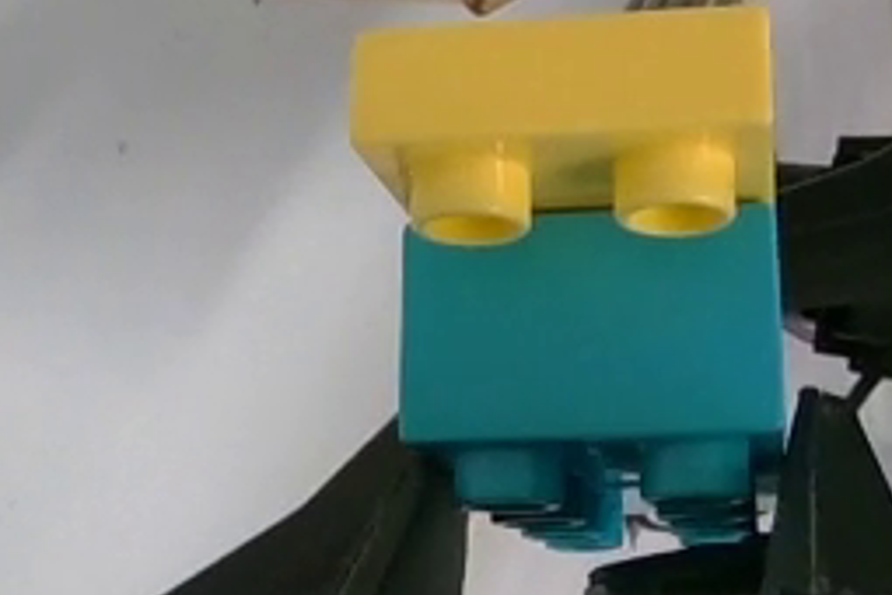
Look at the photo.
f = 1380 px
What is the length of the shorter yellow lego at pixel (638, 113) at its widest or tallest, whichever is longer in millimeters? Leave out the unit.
34
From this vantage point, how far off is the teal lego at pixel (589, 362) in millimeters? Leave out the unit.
121
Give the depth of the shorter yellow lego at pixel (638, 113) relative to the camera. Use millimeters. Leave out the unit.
109
